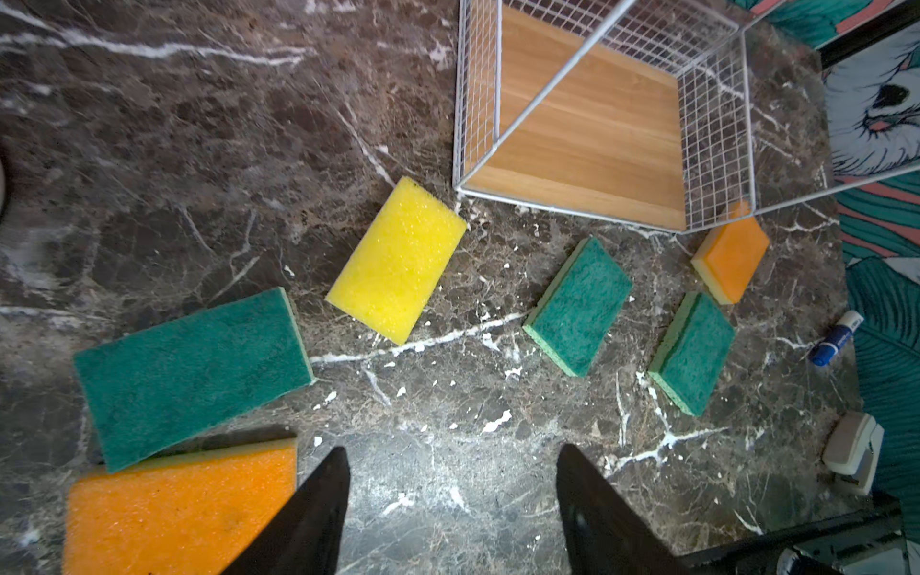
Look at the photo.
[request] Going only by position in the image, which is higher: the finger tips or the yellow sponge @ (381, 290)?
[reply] The yellow sponge @ (381, 290).
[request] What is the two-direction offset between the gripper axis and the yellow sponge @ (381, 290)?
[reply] Left by 5 centimetres, down by 3 centimetres.
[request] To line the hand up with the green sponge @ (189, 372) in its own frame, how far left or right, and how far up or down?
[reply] Left by 16 centimetres, down by 6 centimetres.
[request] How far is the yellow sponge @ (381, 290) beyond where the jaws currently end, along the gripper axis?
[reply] ~16 centimetres.
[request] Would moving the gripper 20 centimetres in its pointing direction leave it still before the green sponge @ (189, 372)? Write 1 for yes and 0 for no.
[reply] 0
